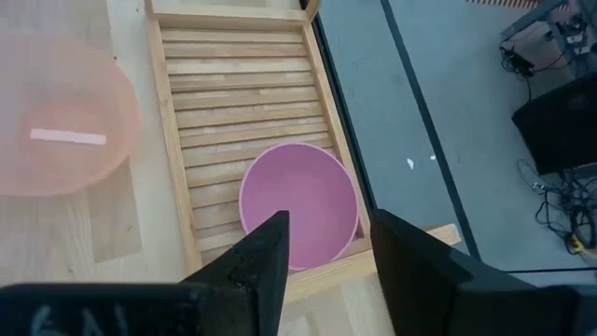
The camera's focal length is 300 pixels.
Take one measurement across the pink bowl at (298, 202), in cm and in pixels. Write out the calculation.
Actual size: about 15.2 cm
Edges: (252, 162), (350, 244)
Apparent size = sqrt((350 - 252)^2 + (244 - 162)^2) = 128 px
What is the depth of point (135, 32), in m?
0.413
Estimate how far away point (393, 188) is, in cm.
151.3
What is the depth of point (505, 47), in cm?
219.1
